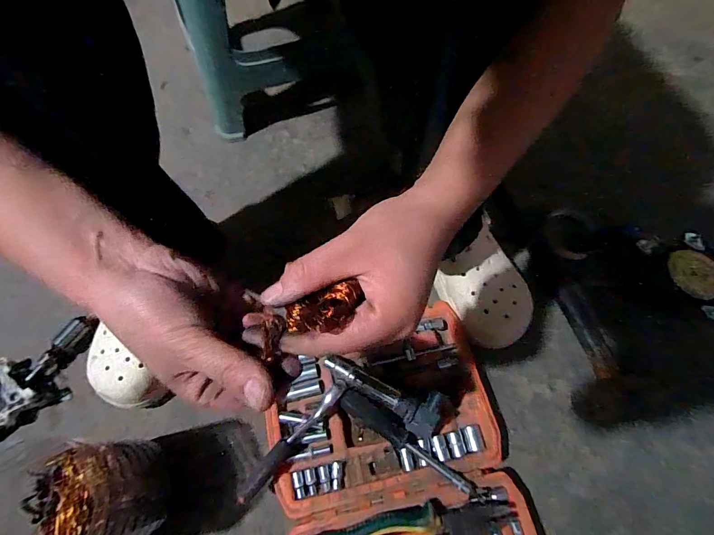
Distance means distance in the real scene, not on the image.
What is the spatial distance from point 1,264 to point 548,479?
0.752m

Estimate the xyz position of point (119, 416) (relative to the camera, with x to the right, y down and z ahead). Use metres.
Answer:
(-0.284, 0.178, 0.434)

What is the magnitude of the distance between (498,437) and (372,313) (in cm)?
30.6

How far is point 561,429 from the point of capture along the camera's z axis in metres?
0.422

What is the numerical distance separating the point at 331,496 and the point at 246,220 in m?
0.382

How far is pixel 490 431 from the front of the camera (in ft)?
1.321

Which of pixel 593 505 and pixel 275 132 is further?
pixel 275 132

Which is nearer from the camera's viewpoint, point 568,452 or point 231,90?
point 568,452

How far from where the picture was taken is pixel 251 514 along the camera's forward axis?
0.393 metres

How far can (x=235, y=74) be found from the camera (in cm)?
53.3

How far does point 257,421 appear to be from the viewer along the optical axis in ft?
1.426

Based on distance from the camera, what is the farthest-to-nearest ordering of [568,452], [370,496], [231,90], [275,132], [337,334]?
[275,132] > [231,90] > [568,452] > [370,496] > [337,334]

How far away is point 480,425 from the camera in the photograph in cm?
40.8

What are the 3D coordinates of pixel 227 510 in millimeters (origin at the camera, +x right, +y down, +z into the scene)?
(-140, 264, 394)

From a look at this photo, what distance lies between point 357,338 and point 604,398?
0.396 meters

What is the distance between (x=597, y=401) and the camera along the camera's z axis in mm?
429

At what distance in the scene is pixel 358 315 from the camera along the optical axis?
191mm

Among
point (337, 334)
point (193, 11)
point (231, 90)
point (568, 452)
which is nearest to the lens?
point (337, 334)

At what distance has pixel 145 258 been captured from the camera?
21.7 centimetres

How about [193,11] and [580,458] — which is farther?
[193,11]

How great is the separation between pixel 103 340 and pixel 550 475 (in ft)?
1.736

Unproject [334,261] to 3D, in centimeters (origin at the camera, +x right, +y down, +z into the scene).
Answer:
(-1.2, -0.3, 19.8)

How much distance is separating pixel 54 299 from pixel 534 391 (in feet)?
2.154
